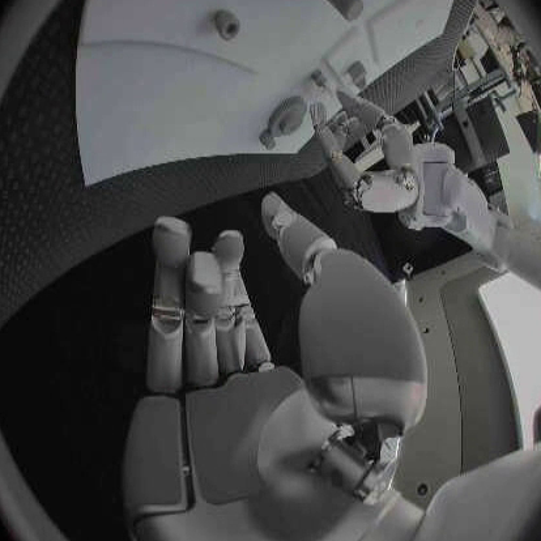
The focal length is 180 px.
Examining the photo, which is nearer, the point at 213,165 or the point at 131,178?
the point at 131,178

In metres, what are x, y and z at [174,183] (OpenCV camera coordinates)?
(-0.131, -0.094, 0.205)

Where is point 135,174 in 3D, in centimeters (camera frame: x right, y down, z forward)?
(-14.4, -8.1, 14.2)

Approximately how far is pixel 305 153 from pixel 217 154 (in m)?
0.29

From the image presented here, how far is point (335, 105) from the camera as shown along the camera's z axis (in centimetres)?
24.9

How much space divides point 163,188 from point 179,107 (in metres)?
0.11

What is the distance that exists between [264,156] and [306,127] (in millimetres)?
91

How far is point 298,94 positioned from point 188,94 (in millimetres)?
147

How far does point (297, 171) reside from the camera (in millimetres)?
533

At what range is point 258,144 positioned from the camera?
247mm

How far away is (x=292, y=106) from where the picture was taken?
0.18 meters

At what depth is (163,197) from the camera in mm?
215

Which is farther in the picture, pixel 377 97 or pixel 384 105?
pixel 384 105

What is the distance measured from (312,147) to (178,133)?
367mm

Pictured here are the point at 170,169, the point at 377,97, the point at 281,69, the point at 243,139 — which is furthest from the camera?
the point at 377,97

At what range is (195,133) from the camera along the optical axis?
0.15 metres

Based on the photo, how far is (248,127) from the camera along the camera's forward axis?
19.6 centimetres

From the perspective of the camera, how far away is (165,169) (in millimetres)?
171

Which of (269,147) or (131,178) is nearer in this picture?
(131,178)

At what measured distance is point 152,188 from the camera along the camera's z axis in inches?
7.14

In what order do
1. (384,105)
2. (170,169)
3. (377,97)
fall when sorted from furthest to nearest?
1. (384,105)
2. (377,97)
3. (170,169)

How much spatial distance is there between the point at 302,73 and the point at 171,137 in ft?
0.51

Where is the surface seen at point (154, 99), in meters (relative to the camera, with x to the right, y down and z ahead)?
(-0.088, -0.102, 0.090)
